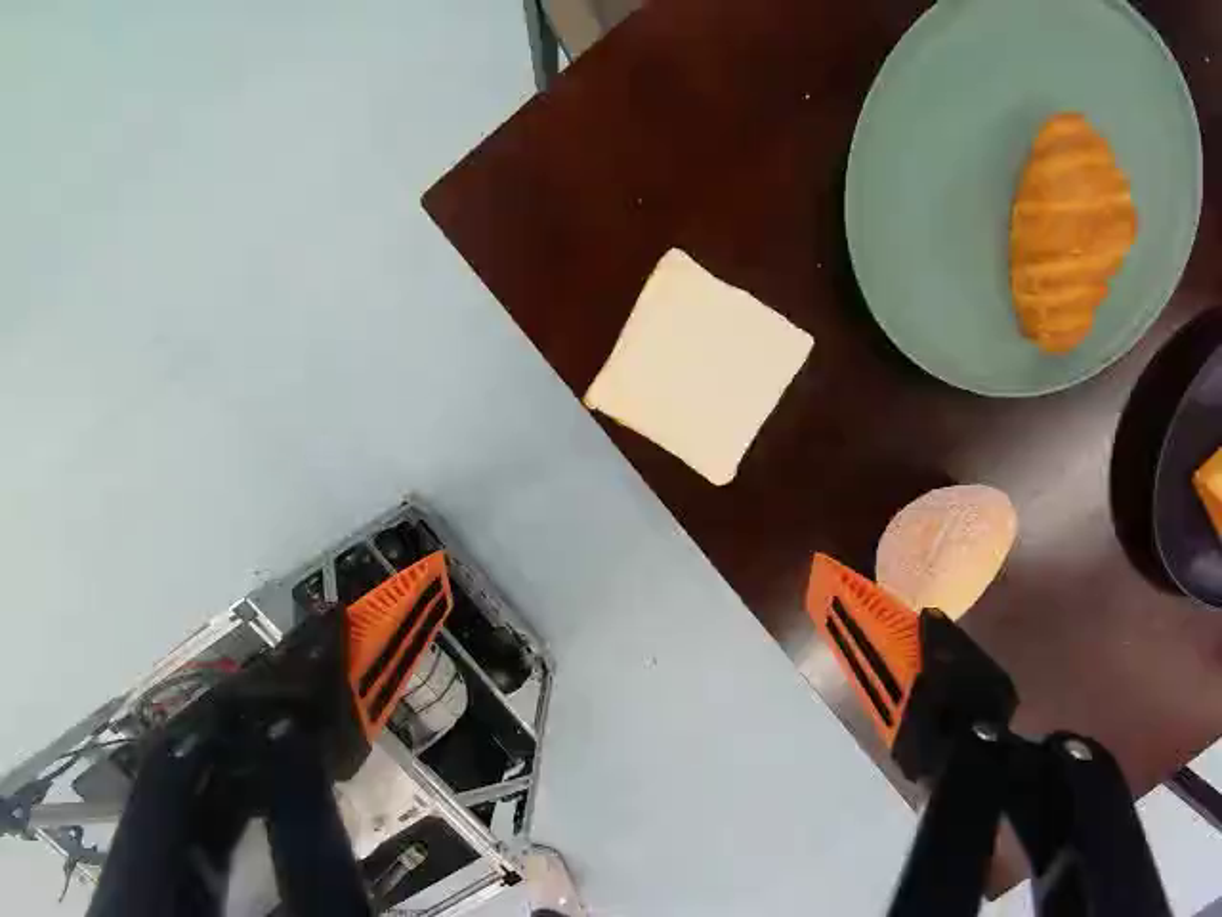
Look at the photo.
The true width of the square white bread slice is 0.11 m.
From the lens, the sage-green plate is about 0.29 m away.
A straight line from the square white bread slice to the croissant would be 0.23 m long.
